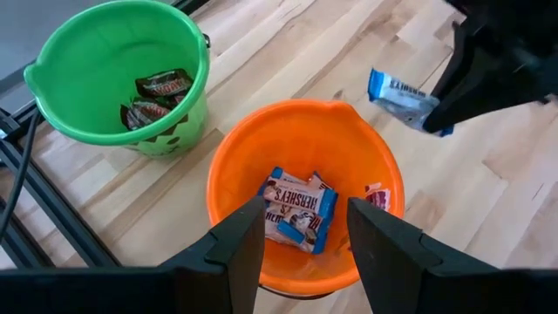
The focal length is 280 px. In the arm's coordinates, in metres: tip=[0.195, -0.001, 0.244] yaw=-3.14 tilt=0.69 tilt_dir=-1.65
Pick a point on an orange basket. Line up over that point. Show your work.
Orange basket: at (302, 135)
Going straight down, the gripper lands at: (277, 243)
Gap right in the image ≈ 0.023 m
Gap up in the image ≈ 0.107 m
Image right, in the arm's axes = (cos(yaw), sin(yaw)) = (cos(-3.14), sin(-3.14)) = (-1.000, -0.002)
Image up, in the arm's axes = (-sin(yaw), cos(yaw)) = (0.002, -1.000)
Move = gap right · image right + gap up · image up = 0.023 · (-1.000, -0.002) + 0.107 · (0.002, -1.000) = (-0.023, -0.107) m
New position = tip + move = (0.195, -0.001) + (-0.023, -0.107) = (0.172, -0.108) m
Length of the move = √((-0.023)² + (-0.107)²) = 0.109 m
Lined up before moving (within 0.02 m)? 0.109 ≥ 0.02, so no
